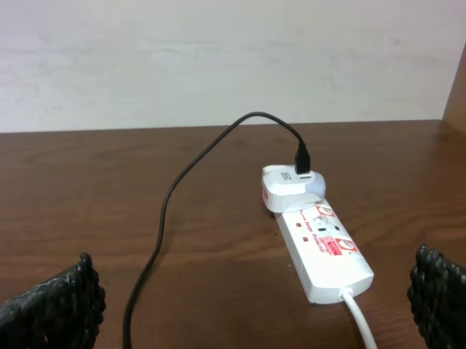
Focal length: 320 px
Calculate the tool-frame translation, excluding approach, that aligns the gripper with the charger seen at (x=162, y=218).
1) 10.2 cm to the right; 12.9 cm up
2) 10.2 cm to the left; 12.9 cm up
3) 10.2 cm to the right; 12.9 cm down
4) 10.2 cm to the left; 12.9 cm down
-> 4
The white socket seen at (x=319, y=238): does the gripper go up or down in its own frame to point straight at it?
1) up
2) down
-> 2
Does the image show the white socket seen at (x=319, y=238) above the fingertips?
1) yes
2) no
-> 1
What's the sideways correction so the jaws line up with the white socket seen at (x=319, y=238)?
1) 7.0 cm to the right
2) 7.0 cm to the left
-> 1
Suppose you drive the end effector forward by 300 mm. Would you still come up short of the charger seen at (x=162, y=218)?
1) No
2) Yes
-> 1
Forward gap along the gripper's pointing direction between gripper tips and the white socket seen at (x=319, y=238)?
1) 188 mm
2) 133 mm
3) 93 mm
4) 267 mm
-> 1
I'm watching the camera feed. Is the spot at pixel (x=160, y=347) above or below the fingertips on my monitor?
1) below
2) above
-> 1
